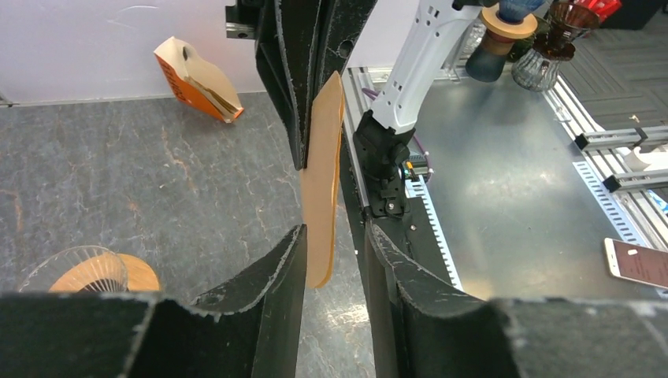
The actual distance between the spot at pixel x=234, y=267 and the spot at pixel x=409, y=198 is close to 13.0 inches.
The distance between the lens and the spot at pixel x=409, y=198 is 25.1 inches.
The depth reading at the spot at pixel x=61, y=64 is 27.0 inches.
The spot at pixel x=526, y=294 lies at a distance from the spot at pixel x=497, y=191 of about 7.9 inches.
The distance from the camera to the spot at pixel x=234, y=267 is 21.3 inches.
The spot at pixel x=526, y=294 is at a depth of 21.7 inches.
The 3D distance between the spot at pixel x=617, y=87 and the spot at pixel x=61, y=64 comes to 112.5 inches.
